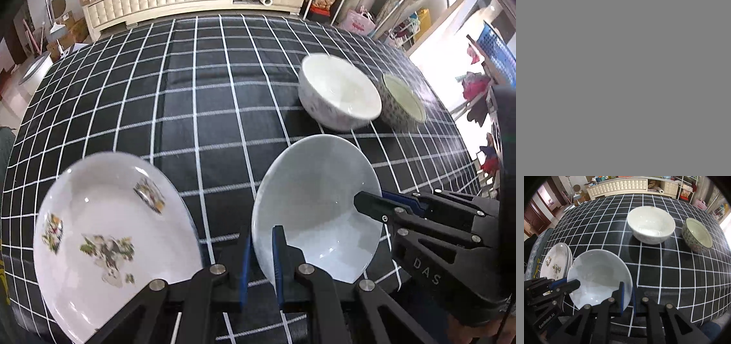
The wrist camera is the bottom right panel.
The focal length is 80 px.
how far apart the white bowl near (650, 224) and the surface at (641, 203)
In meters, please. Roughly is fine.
0.16 m
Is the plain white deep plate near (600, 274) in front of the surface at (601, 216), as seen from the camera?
yes
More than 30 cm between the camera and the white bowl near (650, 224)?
no
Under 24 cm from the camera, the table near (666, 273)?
yes
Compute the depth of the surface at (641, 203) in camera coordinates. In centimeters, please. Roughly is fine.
25 cm
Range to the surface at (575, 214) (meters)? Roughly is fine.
0.29 m
